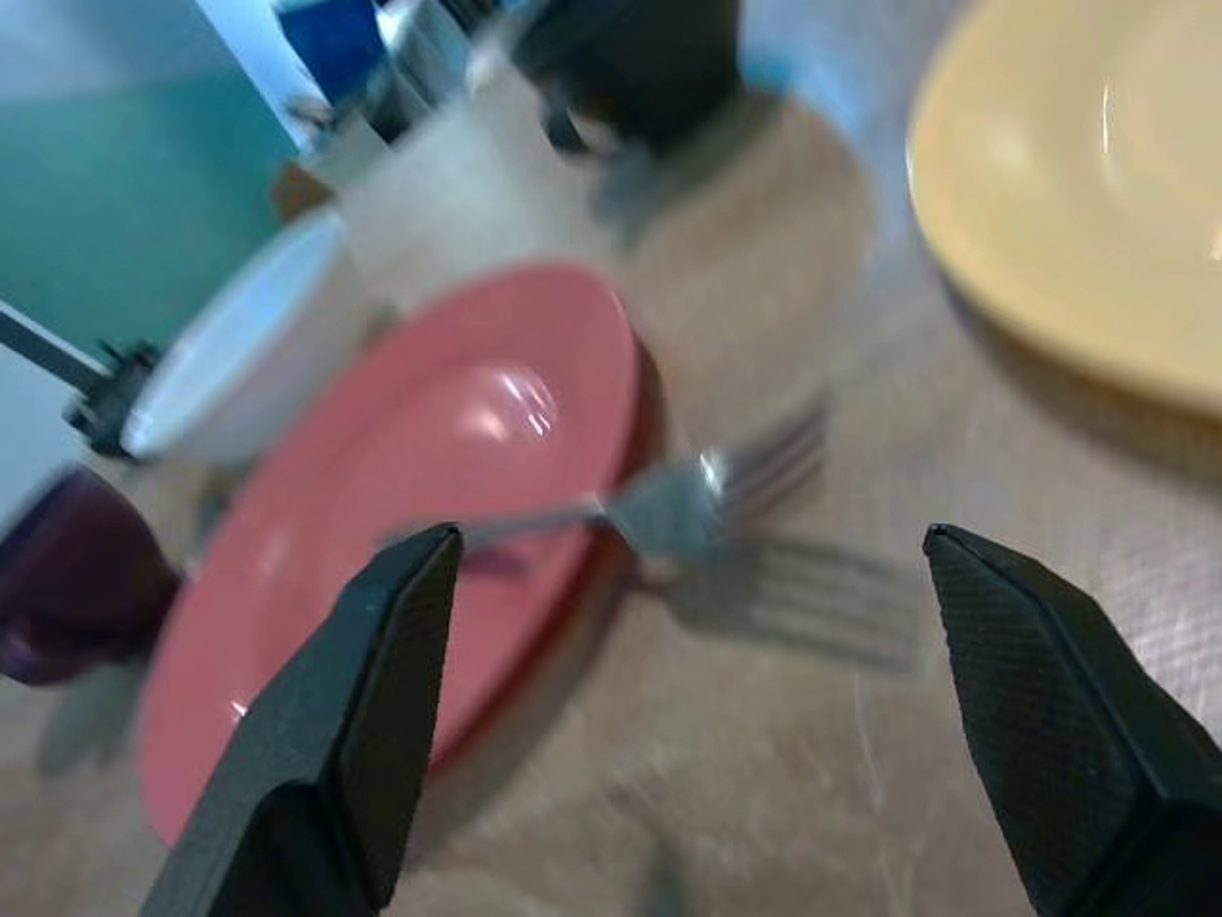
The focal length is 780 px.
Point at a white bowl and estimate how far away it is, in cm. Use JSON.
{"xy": [287, 323], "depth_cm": 31.1}
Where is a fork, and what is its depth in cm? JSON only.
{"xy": [680, 507], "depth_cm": 15.6}
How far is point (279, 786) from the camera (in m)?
0.063
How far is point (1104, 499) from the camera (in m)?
0.128
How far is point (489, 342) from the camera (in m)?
0.270
